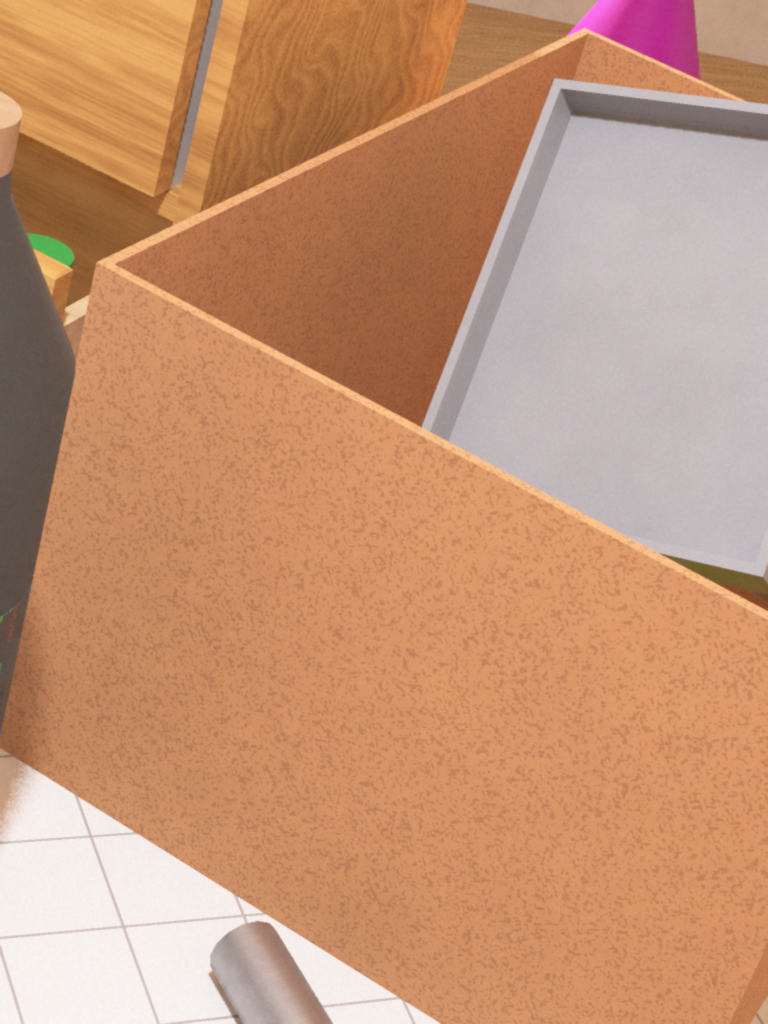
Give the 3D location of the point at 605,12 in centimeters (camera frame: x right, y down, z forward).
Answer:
(11.2, -25.2, 110.8)

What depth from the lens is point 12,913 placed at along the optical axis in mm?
795

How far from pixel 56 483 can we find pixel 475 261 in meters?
0.34

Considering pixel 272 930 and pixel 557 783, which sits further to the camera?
pixel 272 930

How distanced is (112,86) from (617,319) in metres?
0.23

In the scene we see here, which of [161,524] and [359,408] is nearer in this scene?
[359,408]

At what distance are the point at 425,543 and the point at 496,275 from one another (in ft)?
0.46

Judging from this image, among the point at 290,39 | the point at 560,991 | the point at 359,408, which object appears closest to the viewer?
the point at 359,408

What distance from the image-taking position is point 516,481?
70.0 cm

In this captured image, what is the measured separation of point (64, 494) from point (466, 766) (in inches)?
6.99

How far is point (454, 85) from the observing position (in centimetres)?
365.7

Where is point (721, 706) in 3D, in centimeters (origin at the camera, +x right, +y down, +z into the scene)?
(10.6, 6.1, 69.1)

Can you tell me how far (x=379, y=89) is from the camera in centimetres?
100.5

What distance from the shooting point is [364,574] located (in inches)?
29.22

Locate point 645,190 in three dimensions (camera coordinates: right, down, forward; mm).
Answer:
(98, -120, 822)

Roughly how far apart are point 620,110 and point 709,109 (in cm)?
4.0

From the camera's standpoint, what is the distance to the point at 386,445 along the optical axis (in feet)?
2.35

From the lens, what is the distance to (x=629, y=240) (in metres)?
0.82

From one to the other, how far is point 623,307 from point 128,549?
201mm

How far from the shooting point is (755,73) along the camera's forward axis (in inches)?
160.65

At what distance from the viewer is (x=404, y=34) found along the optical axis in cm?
100.1

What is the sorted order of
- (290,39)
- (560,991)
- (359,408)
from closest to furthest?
(359,408)
(560,991)
(290,39)
